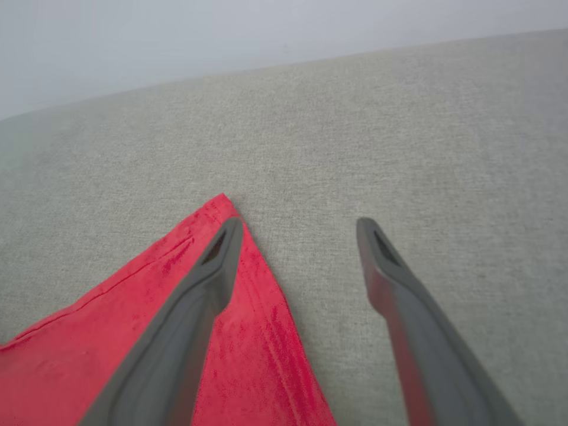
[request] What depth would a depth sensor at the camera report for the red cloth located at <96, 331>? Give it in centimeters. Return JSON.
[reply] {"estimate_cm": 18.7}
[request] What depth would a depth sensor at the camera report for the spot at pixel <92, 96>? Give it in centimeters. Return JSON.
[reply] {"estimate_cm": 60.3}
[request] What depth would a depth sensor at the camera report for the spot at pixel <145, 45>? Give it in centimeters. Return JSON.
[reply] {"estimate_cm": 49.6}
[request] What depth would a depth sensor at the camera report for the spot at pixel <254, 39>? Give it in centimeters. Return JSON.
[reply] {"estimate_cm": 45.8}
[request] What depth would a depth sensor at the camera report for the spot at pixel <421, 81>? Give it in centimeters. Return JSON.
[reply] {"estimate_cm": 25.0}
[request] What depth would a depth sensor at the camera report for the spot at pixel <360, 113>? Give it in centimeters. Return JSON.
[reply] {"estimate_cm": 24.2}
